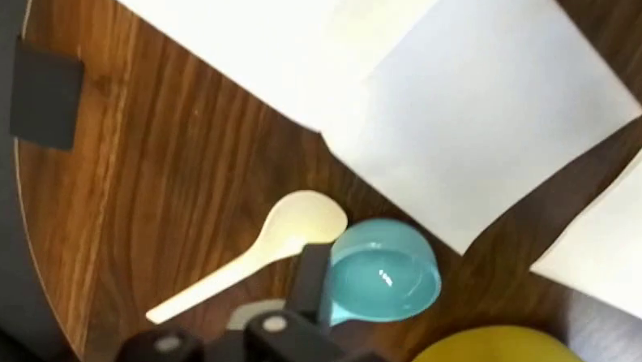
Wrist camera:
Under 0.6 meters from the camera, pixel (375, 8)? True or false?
true
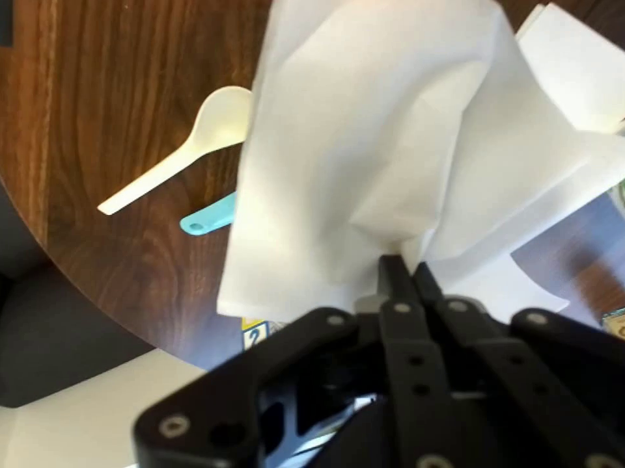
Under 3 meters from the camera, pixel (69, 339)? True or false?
true
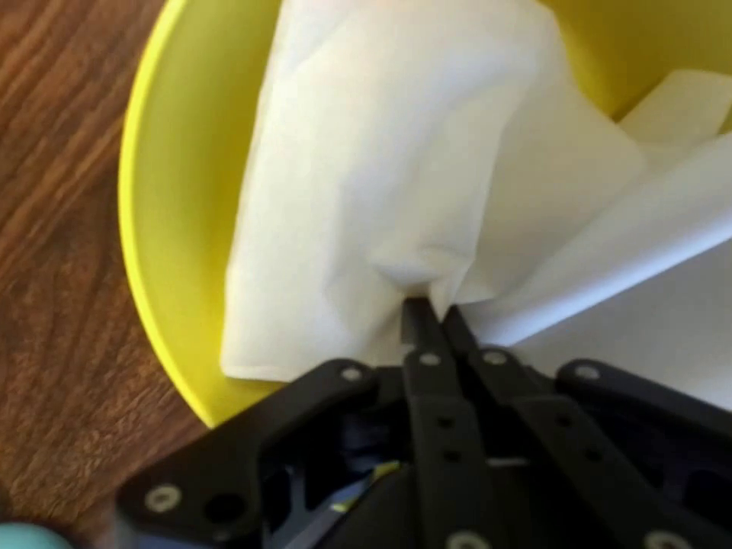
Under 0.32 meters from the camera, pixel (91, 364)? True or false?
true
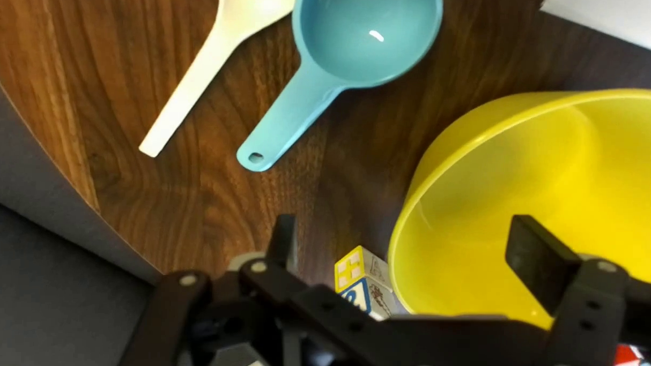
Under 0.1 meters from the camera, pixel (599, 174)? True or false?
false
